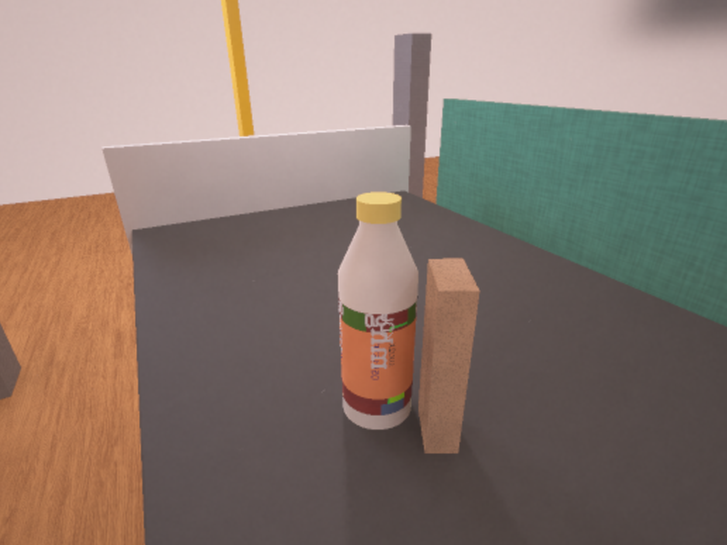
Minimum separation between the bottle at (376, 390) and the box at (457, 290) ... 0.6 centimetres
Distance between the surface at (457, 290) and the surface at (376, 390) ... 11.1 centimetres
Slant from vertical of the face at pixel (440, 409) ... 0°
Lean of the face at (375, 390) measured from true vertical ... 0°
